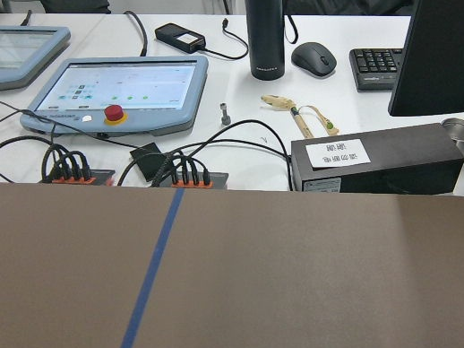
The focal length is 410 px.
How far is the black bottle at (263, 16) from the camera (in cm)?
75.2
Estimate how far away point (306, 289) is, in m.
0.382
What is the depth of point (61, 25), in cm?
102.7
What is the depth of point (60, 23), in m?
1.035
